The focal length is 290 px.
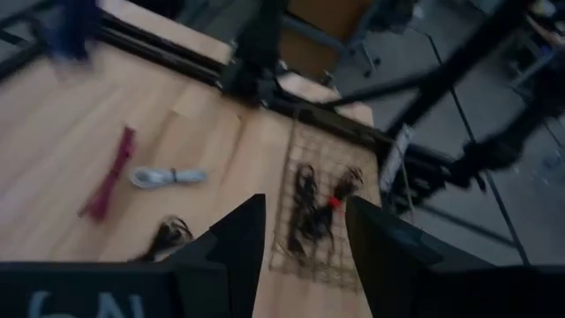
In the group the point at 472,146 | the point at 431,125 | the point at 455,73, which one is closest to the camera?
the point at 455,73

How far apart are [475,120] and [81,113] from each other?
3.86 meters

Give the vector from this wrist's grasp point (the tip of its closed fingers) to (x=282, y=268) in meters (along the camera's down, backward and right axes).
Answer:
(0.150, -0.345, -0.013)

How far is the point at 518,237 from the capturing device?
222.2 centimetres

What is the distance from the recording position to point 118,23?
2.104 ft

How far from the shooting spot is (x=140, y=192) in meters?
0.44

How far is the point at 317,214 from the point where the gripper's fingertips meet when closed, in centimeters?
42.6

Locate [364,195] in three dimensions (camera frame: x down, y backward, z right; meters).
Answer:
(0.074, -0.622, 0.173)

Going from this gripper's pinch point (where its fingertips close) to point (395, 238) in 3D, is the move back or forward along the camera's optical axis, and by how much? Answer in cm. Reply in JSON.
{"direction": "back", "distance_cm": 3.9}

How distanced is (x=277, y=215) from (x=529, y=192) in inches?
128.51

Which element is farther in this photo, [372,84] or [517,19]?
[372,84]

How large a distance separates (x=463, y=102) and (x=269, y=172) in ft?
12.52

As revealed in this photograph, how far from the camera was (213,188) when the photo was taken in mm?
494

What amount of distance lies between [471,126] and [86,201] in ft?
12.12

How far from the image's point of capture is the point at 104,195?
407 mm

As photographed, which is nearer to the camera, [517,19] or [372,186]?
[517,19]

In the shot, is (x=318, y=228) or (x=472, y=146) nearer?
(x=318, y=228)

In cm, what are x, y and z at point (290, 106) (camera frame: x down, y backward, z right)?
(-13.1, -67.9, 1.3)

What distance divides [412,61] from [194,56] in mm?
3806

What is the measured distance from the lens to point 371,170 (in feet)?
2.25

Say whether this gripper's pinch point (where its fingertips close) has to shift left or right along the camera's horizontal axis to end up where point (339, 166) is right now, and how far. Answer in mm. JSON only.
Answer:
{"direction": "right", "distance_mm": 115}

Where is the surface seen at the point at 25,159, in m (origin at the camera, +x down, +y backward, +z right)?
(-0.003, -0.409, -0.375)

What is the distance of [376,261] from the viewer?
8.0 cm

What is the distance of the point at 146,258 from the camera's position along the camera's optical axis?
1.260 feet

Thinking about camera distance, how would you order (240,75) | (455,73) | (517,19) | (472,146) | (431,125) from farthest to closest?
(431,125), (472,146), (240,75), (455,73), (517,19)

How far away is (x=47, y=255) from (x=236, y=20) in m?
2.84

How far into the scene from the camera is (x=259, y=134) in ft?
2.02
